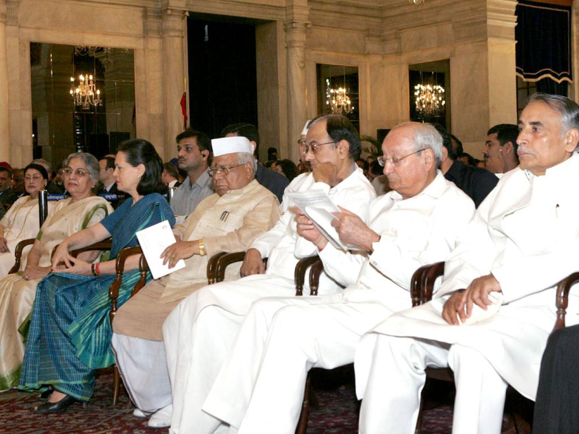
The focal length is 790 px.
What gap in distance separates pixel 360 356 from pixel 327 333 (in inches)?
8.8

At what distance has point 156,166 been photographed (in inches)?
198

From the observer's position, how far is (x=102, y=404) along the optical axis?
4.78m

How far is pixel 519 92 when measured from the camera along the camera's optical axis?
17390 millimetres

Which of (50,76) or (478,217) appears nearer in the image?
(478,217)

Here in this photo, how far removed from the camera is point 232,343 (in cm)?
391

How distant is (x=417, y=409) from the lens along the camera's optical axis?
312 centimetres

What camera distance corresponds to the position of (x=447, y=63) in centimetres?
1602

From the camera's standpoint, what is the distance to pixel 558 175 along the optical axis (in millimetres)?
3297

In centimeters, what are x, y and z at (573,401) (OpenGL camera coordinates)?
(93, -60, -258)

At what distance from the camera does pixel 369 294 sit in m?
3.59

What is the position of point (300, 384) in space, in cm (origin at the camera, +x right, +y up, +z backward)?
(4, -68, -323)

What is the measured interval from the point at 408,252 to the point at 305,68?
1246cm

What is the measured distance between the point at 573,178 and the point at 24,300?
11.7 feet

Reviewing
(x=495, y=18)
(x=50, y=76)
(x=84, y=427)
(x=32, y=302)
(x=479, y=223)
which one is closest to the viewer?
(x=479, y=223)

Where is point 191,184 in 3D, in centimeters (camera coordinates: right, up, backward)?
(-77, 26, -625)

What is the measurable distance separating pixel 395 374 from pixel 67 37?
36.0ft

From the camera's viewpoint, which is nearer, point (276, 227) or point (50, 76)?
point (276, 227)

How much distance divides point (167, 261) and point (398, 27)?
1299 centimetres

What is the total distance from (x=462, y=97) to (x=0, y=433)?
1298 cm

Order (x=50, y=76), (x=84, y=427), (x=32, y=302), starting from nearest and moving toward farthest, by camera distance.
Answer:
(x=84, y=427), (x=32, y=302), (x=50, y=76)

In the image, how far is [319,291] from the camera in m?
4.16

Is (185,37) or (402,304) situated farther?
(185,37)
